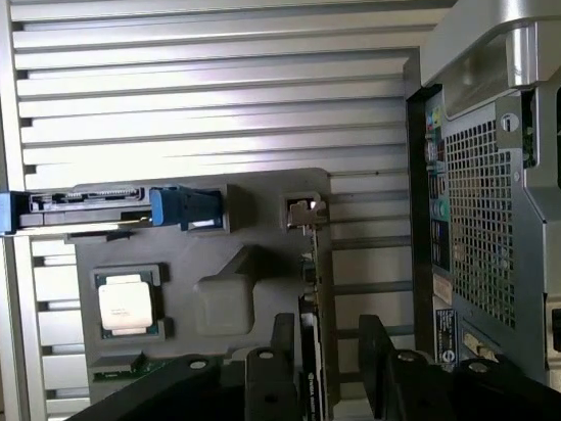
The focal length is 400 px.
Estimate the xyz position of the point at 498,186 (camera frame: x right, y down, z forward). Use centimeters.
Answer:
(11.7, -1.3, 21.0)

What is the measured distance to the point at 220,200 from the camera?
0.30 metres

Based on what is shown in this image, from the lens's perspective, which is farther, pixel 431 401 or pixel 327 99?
pixel 327 99

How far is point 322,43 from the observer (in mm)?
342

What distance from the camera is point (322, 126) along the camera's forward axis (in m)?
0.34

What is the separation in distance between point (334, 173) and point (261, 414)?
279mm

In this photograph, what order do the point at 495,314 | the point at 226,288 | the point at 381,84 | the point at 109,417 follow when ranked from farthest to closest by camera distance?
1. the point at 381,84
2. the point at 495,314
3. the point at 226,288
4. the point at 109,417

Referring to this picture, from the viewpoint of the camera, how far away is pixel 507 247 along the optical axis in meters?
0.20

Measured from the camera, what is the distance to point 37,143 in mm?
357

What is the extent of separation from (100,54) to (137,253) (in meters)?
0.17

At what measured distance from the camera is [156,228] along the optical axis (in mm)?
345

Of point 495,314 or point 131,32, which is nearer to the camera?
point 495,314

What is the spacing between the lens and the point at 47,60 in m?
0.35

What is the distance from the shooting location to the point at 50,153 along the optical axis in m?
0.36

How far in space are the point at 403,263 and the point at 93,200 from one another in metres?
0.25

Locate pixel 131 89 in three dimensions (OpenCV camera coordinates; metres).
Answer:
(-0.128, -0.104, 0.351)

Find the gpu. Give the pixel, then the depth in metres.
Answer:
[315,293], 0.267 metres

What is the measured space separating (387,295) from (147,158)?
0.24 metres
